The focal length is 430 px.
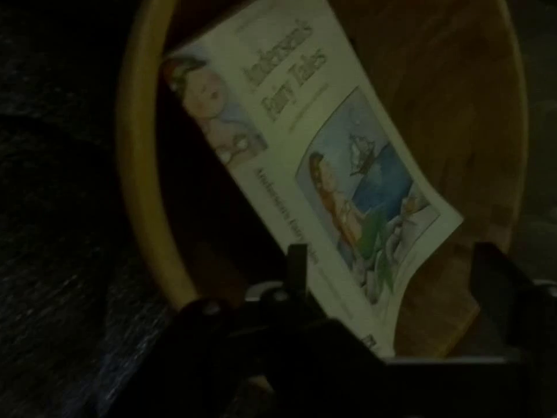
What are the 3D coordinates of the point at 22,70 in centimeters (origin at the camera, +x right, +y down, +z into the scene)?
(-10.8, -5.9, 19.2)

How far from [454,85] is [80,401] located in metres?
0.309

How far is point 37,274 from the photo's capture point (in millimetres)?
193

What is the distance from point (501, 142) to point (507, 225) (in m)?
0.062

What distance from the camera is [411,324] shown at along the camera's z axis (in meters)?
0.291

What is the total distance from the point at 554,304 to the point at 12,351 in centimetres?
20.6

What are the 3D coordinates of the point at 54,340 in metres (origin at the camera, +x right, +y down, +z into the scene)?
(-0.097, 0.058, 0.196)

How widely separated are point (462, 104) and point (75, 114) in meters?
0.262

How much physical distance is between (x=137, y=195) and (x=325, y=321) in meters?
0.085

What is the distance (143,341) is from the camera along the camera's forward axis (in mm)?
213

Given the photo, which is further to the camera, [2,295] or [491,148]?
[491,148]

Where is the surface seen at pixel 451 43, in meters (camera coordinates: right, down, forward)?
(0.125, -0.119, 0.297)

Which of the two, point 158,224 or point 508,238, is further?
point 508,238

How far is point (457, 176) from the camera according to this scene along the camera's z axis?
1.080 ft

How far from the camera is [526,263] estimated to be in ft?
0.979

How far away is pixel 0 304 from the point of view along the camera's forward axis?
0.189m

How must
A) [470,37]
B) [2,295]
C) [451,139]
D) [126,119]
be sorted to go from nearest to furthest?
1. [126,119]
2. [2,295]
3. [470,37]
4. [451,139]

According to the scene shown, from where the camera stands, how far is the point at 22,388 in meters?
0.193

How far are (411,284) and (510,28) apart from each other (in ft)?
0.628

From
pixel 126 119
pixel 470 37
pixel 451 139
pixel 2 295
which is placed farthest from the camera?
pixel 451 139

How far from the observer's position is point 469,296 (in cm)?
29.4

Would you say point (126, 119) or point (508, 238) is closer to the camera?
point (126, 119)

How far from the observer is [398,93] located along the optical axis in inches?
13.30
